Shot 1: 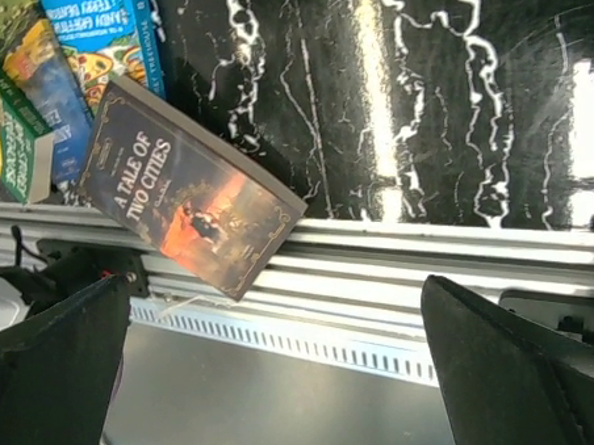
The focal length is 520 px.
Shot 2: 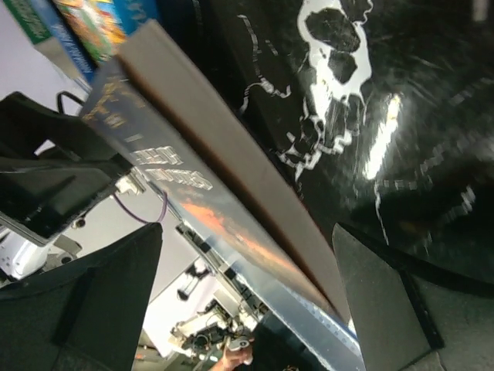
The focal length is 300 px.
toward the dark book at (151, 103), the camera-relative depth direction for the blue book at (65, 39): closer
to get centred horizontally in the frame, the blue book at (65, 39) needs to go right.
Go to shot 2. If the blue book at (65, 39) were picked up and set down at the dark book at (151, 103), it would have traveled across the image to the right.
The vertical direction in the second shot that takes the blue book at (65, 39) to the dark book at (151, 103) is down.
